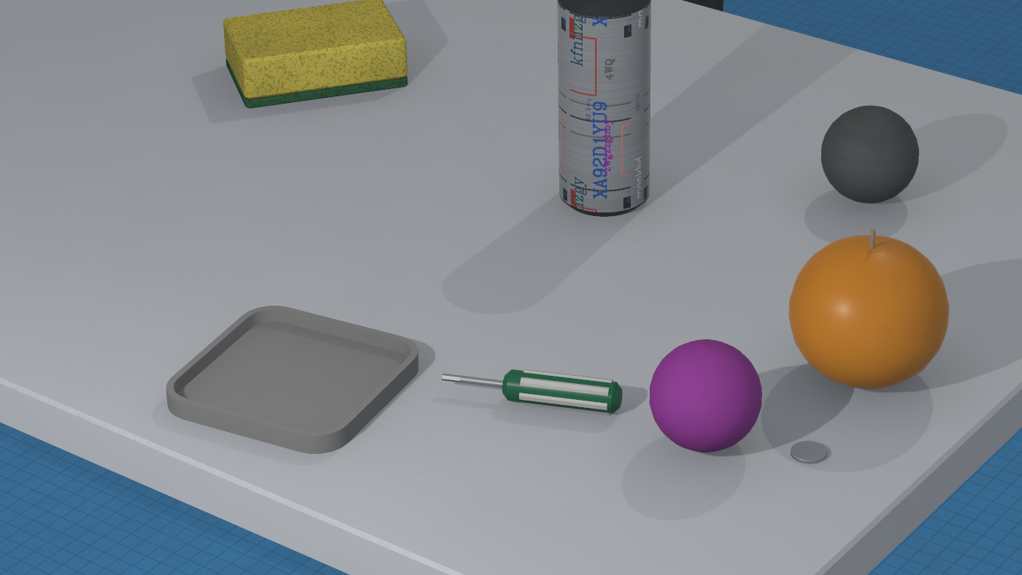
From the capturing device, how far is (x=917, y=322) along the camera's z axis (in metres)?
1.444

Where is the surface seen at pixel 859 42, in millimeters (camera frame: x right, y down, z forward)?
(402, -282, 3273)

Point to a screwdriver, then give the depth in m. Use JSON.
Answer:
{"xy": [553, 390], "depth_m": 1.464}

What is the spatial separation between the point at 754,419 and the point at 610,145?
0.261 m

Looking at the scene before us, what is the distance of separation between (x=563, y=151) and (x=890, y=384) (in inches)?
10.75

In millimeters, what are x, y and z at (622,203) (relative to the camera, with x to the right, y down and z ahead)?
(64, -48, 1645)

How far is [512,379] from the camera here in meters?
1.470

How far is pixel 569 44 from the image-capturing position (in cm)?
160.2

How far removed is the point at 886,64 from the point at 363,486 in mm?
567

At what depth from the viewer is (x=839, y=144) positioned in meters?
1.633

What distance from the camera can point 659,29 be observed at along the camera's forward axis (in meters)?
1.872

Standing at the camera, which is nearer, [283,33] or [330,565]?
[330,565]

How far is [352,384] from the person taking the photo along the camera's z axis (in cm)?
149.2

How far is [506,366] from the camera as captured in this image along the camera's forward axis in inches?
59.48

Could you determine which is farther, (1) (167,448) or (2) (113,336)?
(2) (113,336)

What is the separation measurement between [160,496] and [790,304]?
3.703ft

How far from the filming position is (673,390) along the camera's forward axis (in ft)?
4.617
